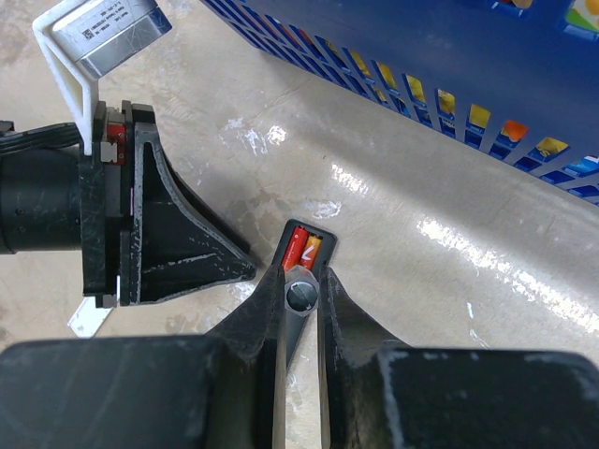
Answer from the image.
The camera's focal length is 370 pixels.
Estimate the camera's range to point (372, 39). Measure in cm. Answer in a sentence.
From the lens, point (372, 39) is about 14.2cm away.

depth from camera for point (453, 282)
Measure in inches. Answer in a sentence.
In this image, the depth of point (453, 282) is roughly 9.0in.

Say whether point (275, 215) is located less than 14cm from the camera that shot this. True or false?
False

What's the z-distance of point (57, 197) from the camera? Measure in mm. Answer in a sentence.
Point (57, 197) sits 173mm from the camera.

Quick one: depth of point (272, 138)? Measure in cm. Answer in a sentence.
The range from the camera to point (272, 138) is 27.9cm.

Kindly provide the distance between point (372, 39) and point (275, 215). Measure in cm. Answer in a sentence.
A string stretched from point (372, 39) to point (275, 215) would measure 15.3cm.

